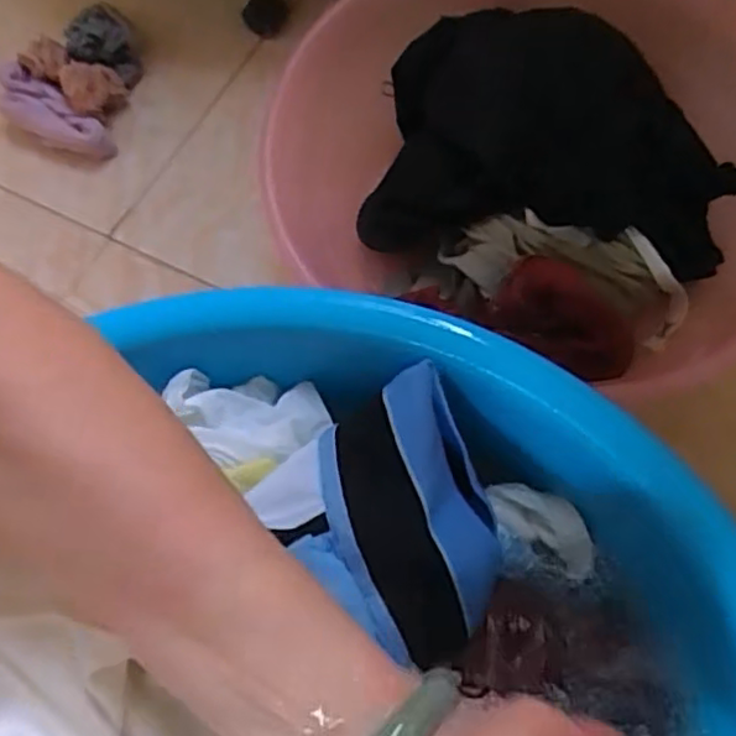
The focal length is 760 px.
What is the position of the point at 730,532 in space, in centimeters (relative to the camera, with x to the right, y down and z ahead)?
(15.7, 7.1, 32.6)

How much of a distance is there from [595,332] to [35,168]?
48.1cm

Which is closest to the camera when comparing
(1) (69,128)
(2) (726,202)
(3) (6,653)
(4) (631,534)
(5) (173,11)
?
(3) (6,653)

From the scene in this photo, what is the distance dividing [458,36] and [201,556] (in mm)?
416

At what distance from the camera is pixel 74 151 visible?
63.1 cm

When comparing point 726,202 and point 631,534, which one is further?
point 726,202

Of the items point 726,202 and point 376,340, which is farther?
point 726,202

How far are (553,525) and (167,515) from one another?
207 mm

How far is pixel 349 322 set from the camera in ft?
1.23

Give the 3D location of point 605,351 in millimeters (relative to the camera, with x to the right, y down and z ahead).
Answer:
(140, -10, 439)

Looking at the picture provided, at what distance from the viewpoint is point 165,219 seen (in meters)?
0.63

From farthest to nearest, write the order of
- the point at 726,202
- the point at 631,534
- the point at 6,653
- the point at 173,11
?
1. the point at 173,11
2. the point at 726,202
3. the point at 631,534
4. the point at 6,653

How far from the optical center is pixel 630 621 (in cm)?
37.3

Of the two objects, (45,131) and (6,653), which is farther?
(45,131)

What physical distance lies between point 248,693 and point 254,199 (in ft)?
1.44

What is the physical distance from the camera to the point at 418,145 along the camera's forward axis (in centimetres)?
55.4

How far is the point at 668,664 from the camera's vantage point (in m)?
0.36

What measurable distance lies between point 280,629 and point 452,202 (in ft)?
1.13

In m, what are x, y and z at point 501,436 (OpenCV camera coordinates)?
(0.068, 0.034, 0.386)

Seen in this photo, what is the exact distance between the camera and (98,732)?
0.989 ft

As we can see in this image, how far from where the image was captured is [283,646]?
25.2 cm

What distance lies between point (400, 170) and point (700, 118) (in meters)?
0.23

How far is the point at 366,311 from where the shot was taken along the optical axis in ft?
1.23
